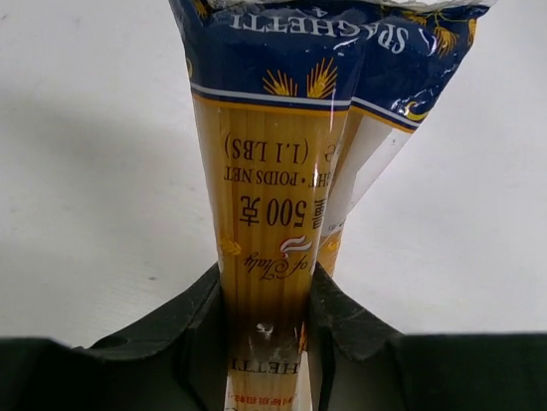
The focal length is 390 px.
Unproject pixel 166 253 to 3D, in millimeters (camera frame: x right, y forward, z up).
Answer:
(-69, 252, -31)

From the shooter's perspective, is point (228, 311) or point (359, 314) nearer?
point (359, 314)

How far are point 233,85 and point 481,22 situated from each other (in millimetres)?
316

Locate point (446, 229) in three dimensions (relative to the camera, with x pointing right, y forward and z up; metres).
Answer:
(0.148, 0.328, -0.021)

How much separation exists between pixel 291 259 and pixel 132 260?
17.3 cm

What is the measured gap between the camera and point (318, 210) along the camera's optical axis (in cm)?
9.6

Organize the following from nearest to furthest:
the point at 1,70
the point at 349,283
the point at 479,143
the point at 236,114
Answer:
the point at 236,114 → the point at 1,70 → the point at 349,283 → the point at 479,143

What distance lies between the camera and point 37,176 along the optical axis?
0.22 m

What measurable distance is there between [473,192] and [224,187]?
30.5 cm

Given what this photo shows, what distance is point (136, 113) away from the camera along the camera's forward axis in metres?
0.24

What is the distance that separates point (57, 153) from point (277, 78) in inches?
7.53

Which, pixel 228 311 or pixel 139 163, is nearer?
pixel 228 311

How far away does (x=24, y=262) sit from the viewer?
0.739 ft

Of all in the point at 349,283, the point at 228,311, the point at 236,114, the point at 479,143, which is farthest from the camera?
the point at 479,143

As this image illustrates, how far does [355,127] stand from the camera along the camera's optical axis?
0.10m

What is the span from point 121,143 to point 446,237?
0.868 ft

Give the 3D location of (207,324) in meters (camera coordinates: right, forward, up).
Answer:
(-0.015, 0.087, -0.027)

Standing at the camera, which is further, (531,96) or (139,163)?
(531,96)

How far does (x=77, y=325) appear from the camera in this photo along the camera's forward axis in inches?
9.39

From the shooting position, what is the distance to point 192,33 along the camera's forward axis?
0.257 ft

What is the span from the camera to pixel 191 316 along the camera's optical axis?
0.09 m

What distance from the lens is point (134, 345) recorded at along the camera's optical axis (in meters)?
0.07

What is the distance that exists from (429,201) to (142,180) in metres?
0.22
